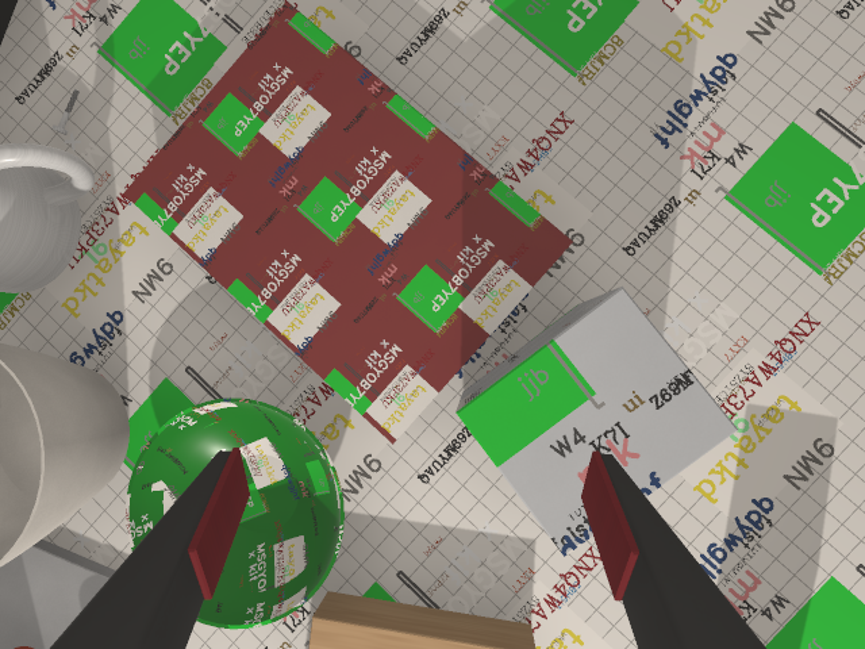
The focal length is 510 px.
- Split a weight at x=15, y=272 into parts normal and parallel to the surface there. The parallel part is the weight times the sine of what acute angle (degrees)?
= 90
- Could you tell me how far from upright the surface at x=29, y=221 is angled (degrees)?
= 0
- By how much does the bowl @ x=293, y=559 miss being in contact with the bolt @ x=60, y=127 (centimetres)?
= 18
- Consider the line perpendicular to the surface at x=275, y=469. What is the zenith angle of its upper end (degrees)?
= 0
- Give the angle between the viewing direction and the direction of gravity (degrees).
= 6
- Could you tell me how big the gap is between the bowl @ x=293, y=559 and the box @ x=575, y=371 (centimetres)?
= 7
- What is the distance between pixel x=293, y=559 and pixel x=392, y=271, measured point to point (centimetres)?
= 15
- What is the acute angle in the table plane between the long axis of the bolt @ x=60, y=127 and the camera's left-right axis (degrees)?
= 66
